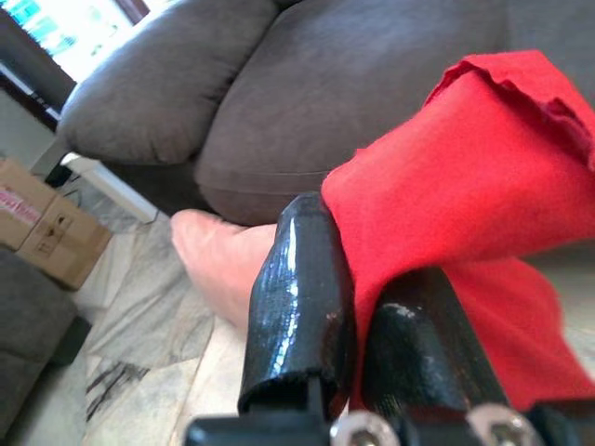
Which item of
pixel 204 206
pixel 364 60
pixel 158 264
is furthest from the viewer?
pixel 158 264

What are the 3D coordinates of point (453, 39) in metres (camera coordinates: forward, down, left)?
(0.522, -0.245, -0.219)

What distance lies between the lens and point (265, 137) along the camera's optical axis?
23.69 inches

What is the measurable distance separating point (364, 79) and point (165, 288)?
2.817 feet

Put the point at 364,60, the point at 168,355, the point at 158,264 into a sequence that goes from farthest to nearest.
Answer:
the point at 158,264, the point at 168,355, the point at 364,60

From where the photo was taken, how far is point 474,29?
1.706 ft

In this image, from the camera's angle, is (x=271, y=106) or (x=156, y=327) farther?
(x=156, y=327)

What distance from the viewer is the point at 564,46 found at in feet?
1.45

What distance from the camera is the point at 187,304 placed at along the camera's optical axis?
3.432 feet

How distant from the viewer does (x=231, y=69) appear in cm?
75.1

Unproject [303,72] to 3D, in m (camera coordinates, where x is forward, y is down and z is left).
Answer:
(0.624, -0.238, -0.011)

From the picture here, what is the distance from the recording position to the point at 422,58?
52.4 cm

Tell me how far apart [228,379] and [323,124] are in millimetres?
625

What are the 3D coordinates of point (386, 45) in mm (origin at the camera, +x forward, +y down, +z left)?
(564, -255, -135)

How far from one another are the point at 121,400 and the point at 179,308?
0.870 feet

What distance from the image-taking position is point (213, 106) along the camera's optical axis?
0.69 meters

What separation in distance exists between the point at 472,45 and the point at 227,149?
39.7 centimetres

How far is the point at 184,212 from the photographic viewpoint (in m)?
0.75

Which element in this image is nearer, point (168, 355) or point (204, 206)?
point (204, 206)

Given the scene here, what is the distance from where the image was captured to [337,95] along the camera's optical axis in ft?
1.83

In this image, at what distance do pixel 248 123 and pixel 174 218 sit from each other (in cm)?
27.1

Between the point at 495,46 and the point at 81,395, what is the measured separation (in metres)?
1.22

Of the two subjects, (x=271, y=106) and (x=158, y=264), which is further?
(x=158, y=264)
